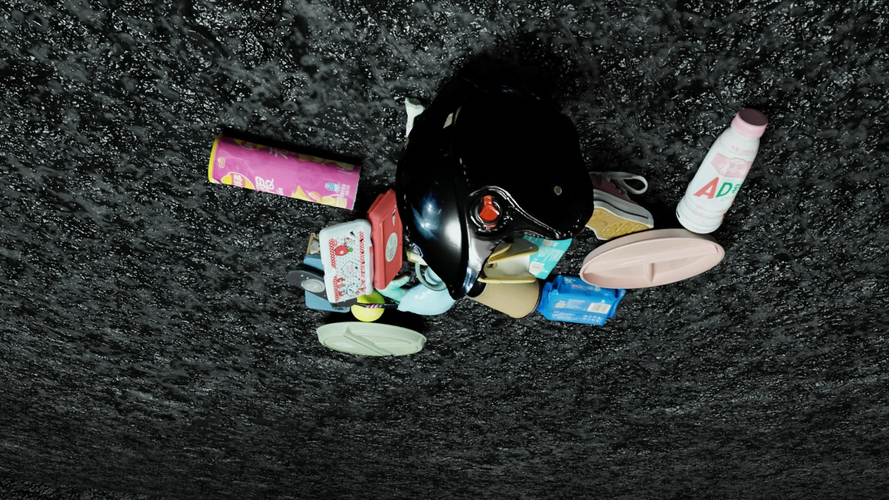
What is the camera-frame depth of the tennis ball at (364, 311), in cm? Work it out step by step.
Edge pixels: (350, 309), (384, 309)
True span across the line of sight ≈ 6.6 cm
Span in pixels = 384 - 350 = 34 px
Focal length ≈ 640 px
Distance = focal length * true span / span in pixels = 640 * 6.6 / 34 = 124.2 cm
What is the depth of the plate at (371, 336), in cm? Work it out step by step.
Edge pixels: (316, 333), (426, 340)
True span across the line of sight ≈ 22.9 cm
Span in pixels = sqrt((426 - 316)^2 + (340 - 333)^2) = 110 px
Distance = focal length * true span / span in pixels = 640 * 22.9 / 110 = 133.2 cm
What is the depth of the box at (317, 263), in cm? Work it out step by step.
Edge pixels: (308, 241), (349, 309)
True span across the line of sight ≈ 14.5 cm
Span in pixels = sqrt((349 - 308)^2 + (309 - 241)^2) = 79 px
Distance = focal length * true span / span in pixels = 640 * 14.5 / 79 = 117.5 cm
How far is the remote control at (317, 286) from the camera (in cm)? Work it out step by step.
Edge pixels: (290, 269), (354, 303)
True span across the line of sight ≈ 12.8 cm
Span in pixels = sqrt((354 - 290)^2 + (303 - 269)^2) = 72 px
Distance = focal length * true span / span in pixels = 640 * 12.8 / 72 = 113.8 cm
